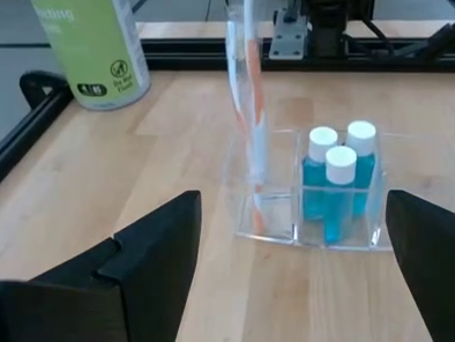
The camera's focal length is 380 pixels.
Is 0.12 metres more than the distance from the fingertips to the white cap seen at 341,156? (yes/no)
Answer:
no
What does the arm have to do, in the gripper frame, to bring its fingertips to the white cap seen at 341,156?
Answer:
right: 0.050 metres / down: 0.051 metres / forward: 0.157 metres
